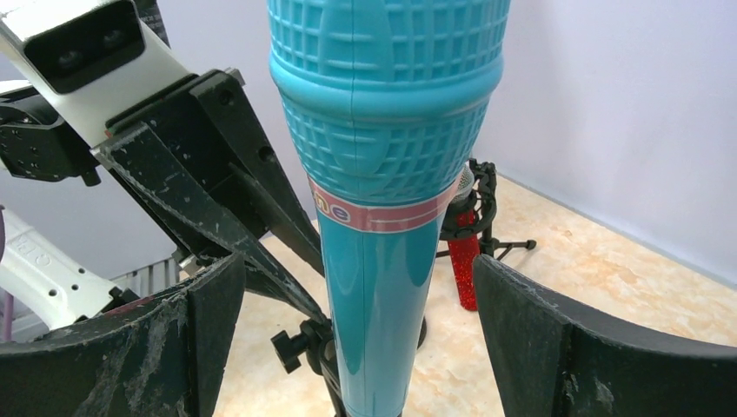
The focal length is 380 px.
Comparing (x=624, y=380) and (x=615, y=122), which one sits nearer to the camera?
(x=624, y=380)

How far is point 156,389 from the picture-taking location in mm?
86

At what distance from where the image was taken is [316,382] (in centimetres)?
48.2

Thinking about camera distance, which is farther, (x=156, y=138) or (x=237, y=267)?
(x=156, y=138)

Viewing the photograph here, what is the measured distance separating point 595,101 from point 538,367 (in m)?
0.675

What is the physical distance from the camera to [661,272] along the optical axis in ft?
1.814

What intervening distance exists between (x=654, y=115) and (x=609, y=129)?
74 millimetres

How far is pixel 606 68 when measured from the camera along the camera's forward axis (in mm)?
596

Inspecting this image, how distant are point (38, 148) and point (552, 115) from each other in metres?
0.754

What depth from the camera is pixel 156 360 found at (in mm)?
85

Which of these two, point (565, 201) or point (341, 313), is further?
point (565, 201)

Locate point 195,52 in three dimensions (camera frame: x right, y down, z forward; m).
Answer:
(-0.291, -0.267, 0.629)

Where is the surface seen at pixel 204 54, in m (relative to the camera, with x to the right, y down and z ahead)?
(-0.280, -0.267, 0.636)

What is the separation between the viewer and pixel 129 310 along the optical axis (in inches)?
3.52

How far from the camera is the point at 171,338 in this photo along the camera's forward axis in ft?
0.300

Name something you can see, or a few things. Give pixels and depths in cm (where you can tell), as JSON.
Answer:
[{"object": "light blue microphone", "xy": [381, 286]}, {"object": "stand", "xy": [294, 347]}, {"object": "red microphone", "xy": [464, 270], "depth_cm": 50.6}]

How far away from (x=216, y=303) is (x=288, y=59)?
0.269 feet

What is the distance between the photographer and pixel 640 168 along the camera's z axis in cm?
60.4
